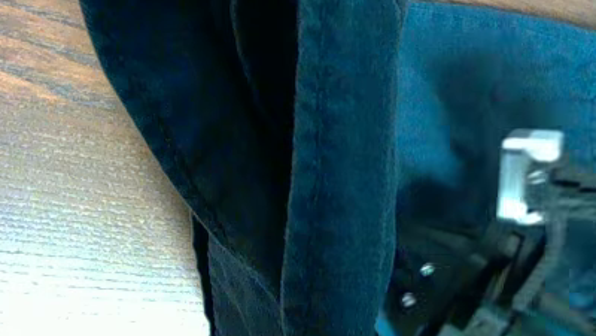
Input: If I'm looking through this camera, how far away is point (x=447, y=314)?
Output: 0.223 m
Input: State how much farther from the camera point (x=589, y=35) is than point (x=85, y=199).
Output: 0.113 m
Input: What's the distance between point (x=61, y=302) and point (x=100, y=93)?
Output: 0.107 m
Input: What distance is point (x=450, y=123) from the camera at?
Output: 0.321 m
